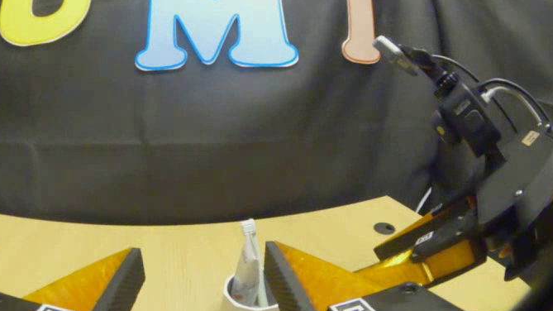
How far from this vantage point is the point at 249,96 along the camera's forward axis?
63.9cm

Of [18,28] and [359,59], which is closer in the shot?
[18,28]

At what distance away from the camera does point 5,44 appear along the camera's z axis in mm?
333

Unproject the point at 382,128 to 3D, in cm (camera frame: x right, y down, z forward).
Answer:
(36.6, -9.0, 84.0)

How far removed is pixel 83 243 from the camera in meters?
0.42

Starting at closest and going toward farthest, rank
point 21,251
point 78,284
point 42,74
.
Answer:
1. point 78,284
2. point 21,251
3. point 42,74

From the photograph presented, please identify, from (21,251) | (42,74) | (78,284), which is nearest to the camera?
(78,284)

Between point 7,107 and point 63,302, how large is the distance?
2.315 feet

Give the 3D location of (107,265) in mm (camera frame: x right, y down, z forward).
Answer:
(-79, 67, 102)

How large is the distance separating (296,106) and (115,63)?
0.48m

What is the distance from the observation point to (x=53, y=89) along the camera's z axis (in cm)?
44.2

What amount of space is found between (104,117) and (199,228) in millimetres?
389

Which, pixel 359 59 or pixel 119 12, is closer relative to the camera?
pixel 119 12

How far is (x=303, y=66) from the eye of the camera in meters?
0.67

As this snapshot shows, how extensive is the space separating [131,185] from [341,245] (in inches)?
21.89

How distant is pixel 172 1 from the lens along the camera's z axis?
0.51m

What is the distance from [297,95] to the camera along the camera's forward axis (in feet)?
2.24

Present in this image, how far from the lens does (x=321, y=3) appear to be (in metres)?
0.63

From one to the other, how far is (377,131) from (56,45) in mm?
986

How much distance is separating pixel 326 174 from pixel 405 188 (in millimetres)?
451

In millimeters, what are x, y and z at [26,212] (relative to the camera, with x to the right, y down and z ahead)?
(-679, 221, 472)

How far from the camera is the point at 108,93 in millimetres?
508

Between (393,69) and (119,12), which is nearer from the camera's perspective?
(119,12)
